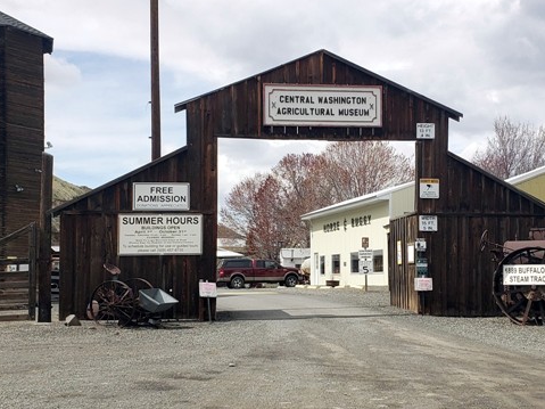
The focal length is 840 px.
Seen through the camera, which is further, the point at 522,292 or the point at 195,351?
the point at 522,292

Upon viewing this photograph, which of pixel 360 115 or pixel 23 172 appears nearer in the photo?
pixel 360 115

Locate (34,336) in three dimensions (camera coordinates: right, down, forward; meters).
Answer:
(-4.80, 2.67, 17.30)

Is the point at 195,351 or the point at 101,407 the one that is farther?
the point at 195,351

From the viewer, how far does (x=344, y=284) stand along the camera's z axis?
46222mm

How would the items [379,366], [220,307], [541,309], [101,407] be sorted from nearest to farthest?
[101,407] → [379,366] → [541,309] → [220,307]

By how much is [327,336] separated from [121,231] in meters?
6.30

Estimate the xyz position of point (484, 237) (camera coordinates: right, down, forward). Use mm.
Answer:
(5461, 852, 21429)

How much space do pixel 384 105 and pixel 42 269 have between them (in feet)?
30.7

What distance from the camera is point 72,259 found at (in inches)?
790

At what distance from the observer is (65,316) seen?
1997 cm

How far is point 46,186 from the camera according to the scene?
20.8 m

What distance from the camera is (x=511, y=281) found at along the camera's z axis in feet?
65.0

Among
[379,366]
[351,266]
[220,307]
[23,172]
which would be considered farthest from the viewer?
[351,266]

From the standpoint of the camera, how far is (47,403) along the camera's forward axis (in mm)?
9307

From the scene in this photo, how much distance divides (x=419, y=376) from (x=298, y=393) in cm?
215

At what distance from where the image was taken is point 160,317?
20.0 m

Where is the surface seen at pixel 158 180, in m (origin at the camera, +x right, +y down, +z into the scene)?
(-2.74, -0.58, 20.47)

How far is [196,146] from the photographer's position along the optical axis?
20.7 m

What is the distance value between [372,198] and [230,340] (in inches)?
1014

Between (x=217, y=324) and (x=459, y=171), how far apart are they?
7488 millimetres

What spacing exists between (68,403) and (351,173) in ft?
199

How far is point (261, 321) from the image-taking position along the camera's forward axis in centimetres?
2039
